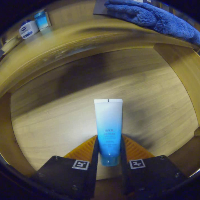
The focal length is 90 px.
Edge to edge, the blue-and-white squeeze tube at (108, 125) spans 35 mm.
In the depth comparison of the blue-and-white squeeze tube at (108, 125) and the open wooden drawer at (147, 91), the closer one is the blue-and-white squeeze tube.
